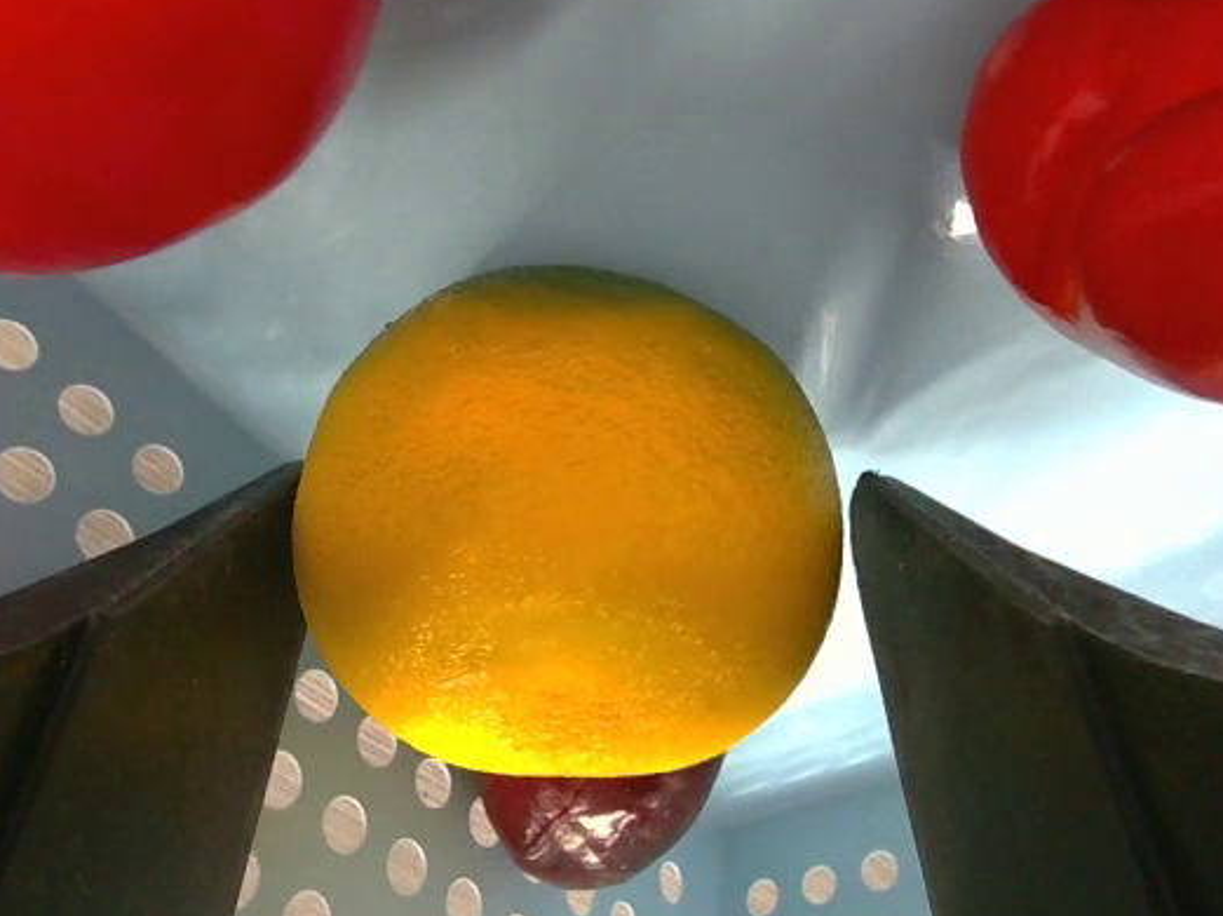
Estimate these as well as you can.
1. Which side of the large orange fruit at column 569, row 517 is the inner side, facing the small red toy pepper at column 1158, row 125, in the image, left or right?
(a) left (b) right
b
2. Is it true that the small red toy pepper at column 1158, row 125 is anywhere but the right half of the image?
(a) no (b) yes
a
